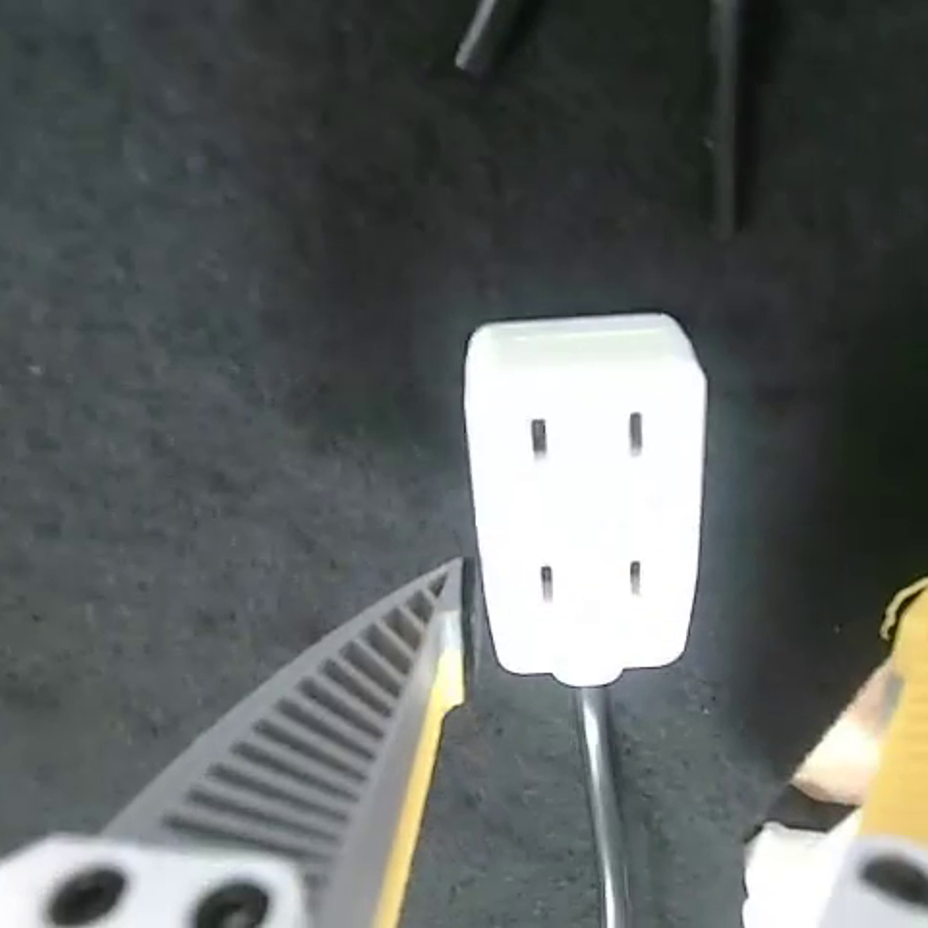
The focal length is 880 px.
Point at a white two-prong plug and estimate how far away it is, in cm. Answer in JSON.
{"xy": [582, 406], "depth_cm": 11.2}
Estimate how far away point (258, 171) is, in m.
0.12
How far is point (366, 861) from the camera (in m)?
0.08
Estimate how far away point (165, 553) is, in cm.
14.3
